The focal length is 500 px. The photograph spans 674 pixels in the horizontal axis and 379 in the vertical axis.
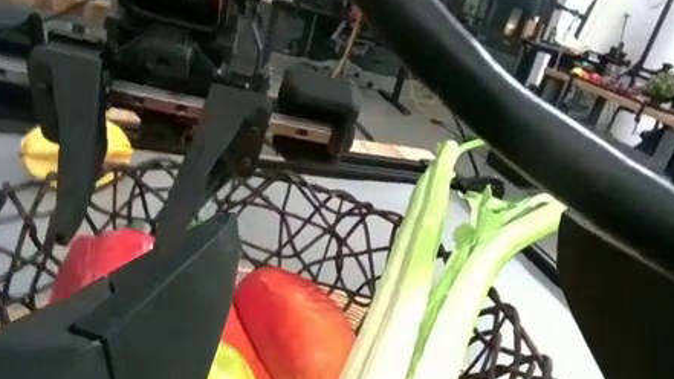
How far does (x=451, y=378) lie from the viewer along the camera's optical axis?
9.96 inches

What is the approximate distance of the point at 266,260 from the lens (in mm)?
379

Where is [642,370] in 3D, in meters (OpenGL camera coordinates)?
(0.049, -0.029, -0.079)

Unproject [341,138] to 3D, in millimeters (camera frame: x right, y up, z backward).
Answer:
(3, 26, -251)

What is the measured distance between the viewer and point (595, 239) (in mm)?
89

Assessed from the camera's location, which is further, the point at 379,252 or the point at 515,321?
the point at 379,252

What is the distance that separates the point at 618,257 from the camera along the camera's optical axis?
83 millimetres

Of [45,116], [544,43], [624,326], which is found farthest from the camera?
[544,43]

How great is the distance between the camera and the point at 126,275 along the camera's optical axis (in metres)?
0.077

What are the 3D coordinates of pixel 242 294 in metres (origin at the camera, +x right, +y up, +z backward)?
(-0.060, -0.066, -0.325)

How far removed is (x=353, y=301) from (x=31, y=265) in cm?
20.5

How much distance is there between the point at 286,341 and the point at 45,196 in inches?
6.55

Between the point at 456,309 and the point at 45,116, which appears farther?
the point at 456,309

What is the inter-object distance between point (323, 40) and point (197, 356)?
4.724m

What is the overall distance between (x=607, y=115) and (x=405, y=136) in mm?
1551

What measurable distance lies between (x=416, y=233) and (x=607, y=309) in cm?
22.2

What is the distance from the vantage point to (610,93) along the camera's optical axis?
3.217 meters

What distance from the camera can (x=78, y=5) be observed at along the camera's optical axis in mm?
1384

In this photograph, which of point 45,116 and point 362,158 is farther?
point 362,158

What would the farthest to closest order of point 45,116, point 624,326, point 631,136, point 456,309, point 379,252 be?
point 631,136, point 379,252, point 456,309, point 45,116, point 624,326

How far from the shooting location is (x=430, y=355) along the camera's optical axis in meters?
0.257

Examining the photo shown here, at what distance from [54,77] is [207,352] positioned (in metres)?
0.166

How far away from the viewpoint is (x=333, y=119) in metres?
0.248
